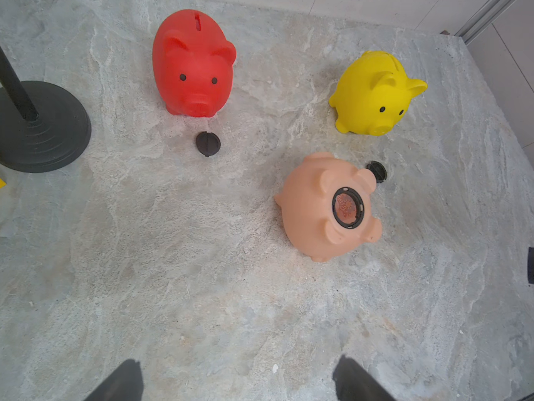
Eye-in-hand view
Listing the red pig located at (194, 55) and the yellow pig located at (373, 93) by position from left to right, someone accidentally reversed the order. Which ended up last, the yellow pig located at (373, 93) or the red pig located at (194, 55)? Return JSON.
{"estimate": "the red pig"}
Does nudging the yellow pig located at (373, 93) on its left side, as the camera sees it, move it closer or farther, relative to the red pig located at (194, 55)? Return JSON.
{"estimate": "farther"}
